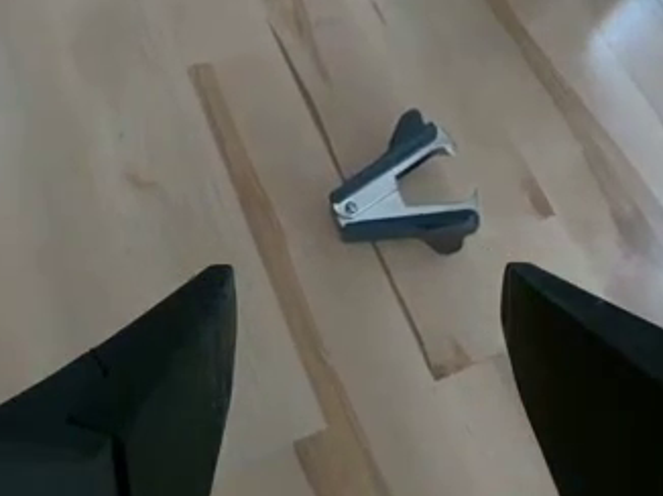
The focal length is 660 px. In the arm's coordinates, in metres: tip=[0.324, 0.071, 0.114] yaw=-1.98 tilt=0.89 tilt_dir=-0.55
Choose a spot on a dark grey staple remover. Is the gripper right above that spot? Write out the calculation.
Dark grey staple remover: at (373, 200)
Where the gripper would land: (286, 435)
Error right in the picture: about 0.028 m
Error up in the picture: about 0.085 m
Picture right, in the arm's axes = (cos(yaw), sin(yaw)) = (cos(-1.98), sin(-1.98)) = (-0.398, -0.917)
Picture up, in the arm's axes = (-sin(yaw), cos(yaw)) = (0.917, -0.398)
Move = error right * picture right + error up * picture up = 0.028 * (-0.398, -0.917) + 0.085 * (0.917, -0.398) = (0.067, -0.060) m
Target = tip + move = (0.324, 0.071) + (0.067, -0.060) = (0.391, 0.011) m
Length of the move = sqrt(0.067^2 + (-0.060)^2) = 0.090 m
Lined up (within 0.02 m)? 0.090 >= 0.02, so no
